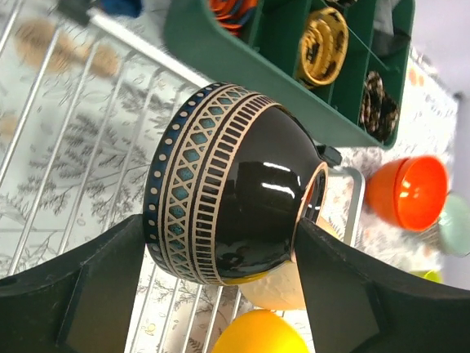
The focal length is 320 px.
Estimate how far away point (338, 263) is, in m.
0.091
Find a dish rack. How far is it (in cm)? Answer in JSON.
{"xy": [166, 68], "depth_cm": 22.7}
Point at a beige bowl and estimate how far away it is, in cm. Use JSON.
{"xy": [278, 292], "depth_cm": 27.1}
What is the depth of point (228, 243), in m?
0.132
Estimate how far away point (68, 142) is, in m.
0.250
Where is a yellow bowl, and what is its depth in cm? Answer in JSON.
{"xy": [258, 346], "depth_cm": 26.9}
